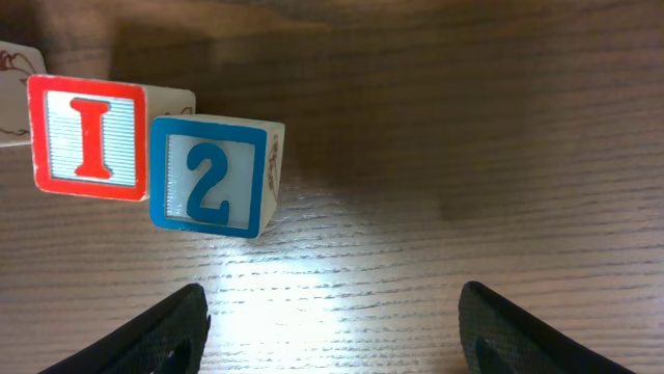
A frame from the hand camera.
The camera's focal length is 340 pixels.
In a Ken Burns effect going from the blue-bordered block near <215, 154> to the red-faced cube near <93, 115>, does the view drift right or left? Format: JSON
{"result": "left"}
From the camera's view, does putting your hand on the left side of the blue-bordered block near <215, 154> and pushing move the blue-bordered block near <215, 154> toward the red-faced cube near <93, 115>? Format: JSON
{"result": "no"}
